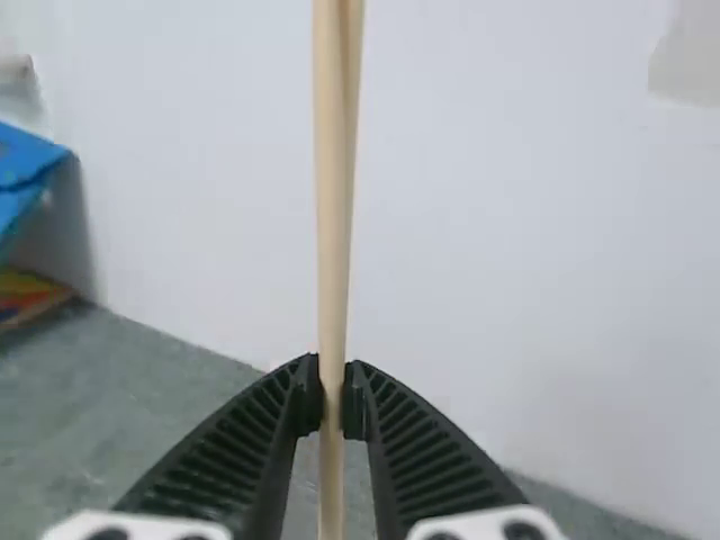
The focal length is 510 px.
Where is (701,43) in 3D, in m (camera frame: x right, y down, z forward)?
(0.177, -0.122, 0.272)

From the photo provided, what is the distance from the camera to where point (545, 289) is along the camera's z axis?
376mm

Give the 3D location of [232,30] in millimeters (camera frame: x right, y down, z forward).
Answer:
(-105, -181, 384)

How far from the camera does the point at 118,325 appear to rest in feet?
1.836

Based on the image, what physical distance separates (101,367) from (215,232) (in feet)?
0.585

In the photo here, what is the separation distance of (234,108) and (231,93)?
1.1cm

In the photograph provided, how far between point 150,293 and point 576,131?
0.456 meters

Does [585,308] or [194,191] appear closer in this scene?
[585,308]

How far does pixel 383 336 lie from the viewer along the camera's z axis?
1.503 ft

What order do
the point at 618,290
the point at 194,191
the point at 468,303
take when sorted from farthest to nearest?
the point at 194,191 → the point at 468,303 → the point at 618,290

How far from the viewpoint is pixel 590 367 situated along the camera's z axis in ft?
1.282

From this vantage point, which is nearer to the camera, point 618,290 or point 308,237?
point 618,290

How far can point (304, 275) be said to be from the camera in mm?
463

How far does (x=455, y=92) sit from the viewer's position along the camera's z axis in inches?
13.28

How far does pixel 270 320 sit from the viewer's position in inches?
19.91

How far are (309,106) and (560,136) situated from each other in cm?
18.3

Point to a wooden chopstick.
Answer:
(336, 170)

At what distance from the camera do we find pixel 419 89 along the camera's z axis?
1.135 feet
